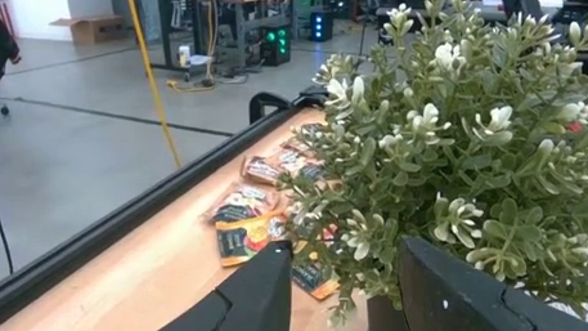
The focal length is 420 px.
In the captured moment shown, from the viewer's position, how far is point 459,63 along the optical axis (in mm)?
159

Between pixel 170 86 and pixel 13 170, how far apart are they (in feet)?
5.927

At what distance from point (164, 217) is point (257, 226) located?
0.107 m

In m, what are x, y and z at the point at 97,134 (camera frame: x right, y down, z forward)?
(-1.377, -0.216, 2.937)

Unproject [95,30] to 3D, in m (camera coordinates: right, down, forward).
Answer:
(-2.604, -1.776, 5.538)

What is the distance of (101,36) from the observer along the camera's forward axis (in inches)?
220.25

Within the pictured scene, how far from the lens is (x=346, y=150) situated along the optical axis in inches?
6.36

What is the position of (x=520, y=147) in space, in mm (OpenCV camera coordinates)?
(85, -7, 155)

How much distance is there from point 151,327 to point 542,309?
299 mm

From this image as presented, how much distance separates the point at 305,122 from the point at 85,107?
326.0cm

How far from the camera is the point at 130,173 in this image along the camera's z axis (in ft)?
7.815

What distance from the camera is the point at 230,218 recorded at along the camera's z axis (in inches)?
16.95

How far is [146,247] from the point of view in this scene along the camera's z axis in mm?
397

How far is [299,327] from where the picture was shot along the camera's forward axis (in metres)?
0.305

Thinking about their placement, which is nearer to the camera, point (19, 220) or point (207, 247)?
point (207, 247)

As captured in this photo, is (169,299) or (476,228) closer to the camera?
(476,228)

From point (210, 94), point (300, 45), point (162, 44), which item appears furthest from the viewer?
point (300, 45)

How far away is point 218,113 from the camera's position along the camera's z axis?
328.0 cm

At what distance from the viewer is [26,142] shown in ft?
9.257

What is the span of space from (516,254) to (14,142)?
3.325 m

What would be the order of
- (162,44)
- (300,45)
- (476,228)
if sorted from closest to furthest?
(476,228), (162,44), (300,45)

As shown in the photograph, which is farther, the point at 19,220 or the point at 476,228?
the point at 19,220

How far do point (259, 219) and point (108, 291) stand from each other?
0.154 metres
